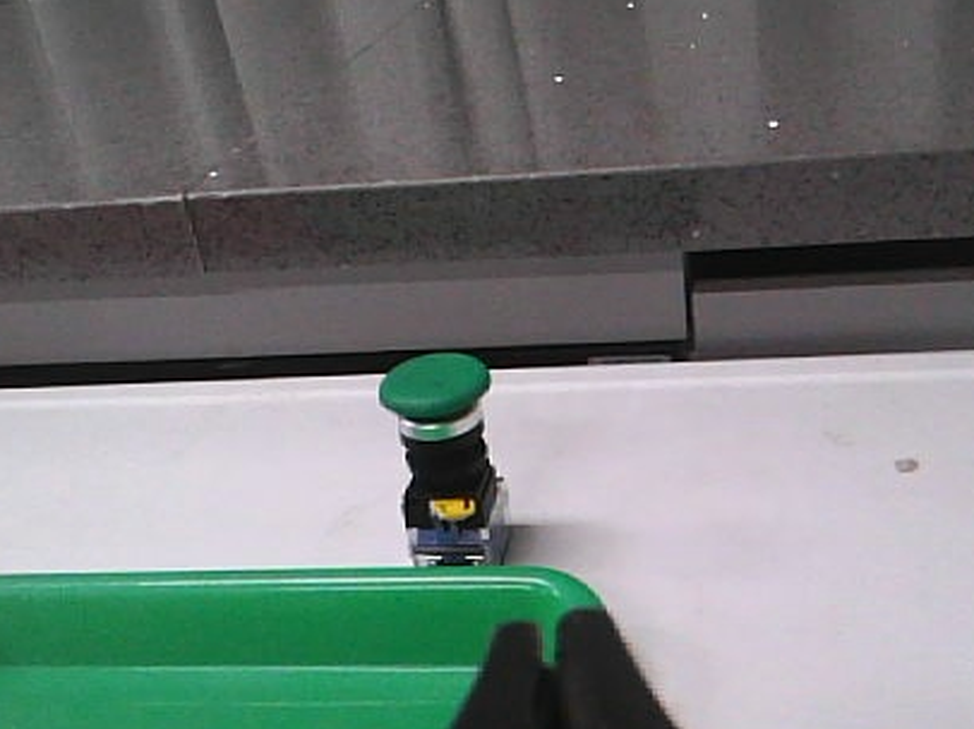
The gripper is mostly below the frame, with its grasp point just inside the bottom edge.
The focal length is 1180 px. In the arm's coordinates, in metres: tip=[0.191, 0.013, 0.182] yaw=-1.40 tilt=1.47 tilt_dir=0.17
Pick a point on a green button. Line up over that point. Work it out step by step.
Green button: pixel (435, 387)
Where the gripper would land: below the image
Offset right in the image ≈ -0.050 m
Offset up in the image ≈ 0.266 m
Image right, in the arm's axes = (cos(yaw), sin(yaw)) = (cos(-1.40), sin(-1.40)) = (0.170, -0.985)
Image up, in the arm's axes = (-sin(yaw), cos(yaw)) = (0.985, 0.170)
Move = offset right * image right + offset up * image up = -0.050 * (0.170, -0.985) + 0.266 * (0.985, 0.170) = (0.254, 0.094) m
Goal = tip + move = (0.191, 0.013) + (0.254, 0.094) = (0.445, 0.107) m
Length of the move = sqrt(0.254^2 + 0.094^2) = 0.271 m
Already lined up (within 0.02 m)? 0.271 >= 0.02, so no
